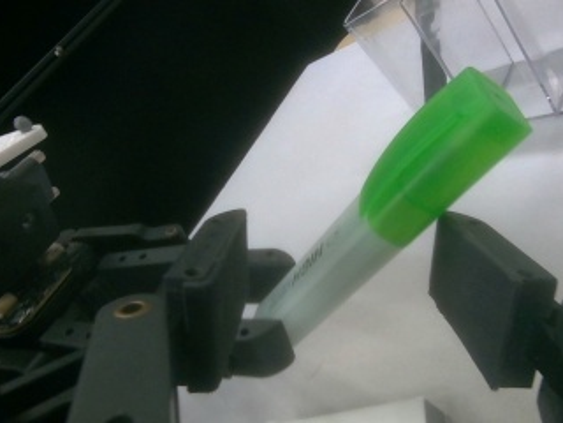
Operator: Estimate the distance between the camera and the spot at pixel [453, 97]. Report lengths in inches.
Robot: 2.7 in
Operator: Say the depth of the spot at pixel [67, 268]. Report lengths in inches.
Robot: 6.6 in
Operator: Looking at this photo, what's the depth of the spot at pixel [384, 237] (inches)?
Robot: 3.7 in
